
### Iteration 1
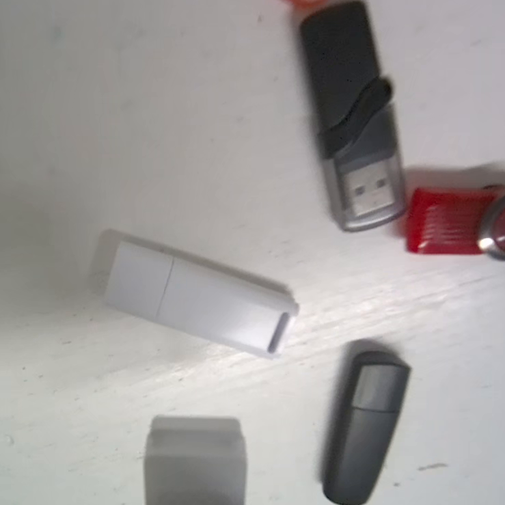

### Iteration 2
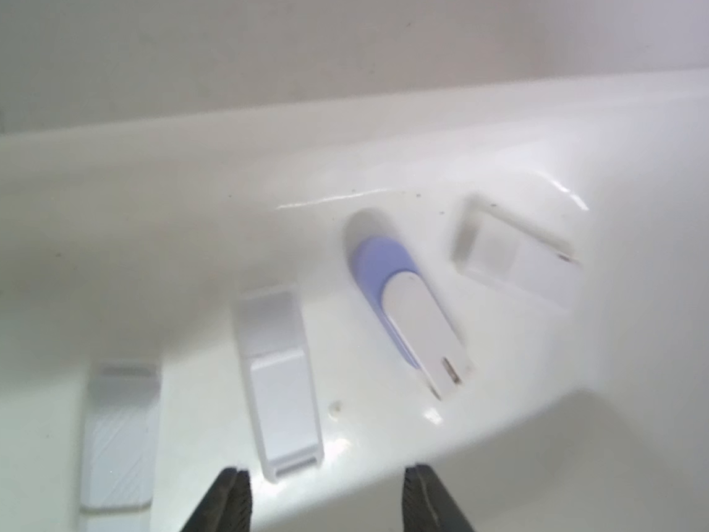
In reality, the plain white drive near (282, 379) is 0.02 m wide.
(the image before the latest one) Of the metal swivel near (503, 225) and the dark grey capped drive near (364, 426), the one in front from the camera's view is the metal swivel.
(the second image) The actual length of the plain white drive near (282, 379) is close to 0.06 m.
